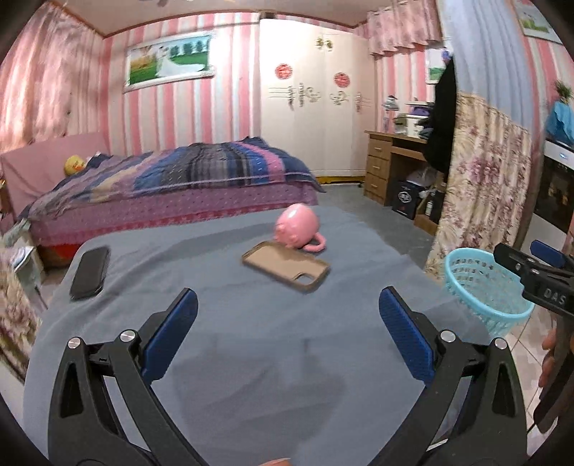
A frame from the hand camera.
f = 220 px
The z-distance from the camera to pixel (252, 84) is 2.53 m.
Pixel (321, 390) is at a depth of 0.18 m.
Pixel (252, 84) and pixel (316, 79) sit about 0.91 m from each other.
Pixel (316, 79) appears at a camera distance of 2.19 m.
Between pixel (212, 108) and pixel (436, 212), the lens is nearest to pixel (436, 212).
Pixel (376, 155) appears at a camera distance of 2.07 m.
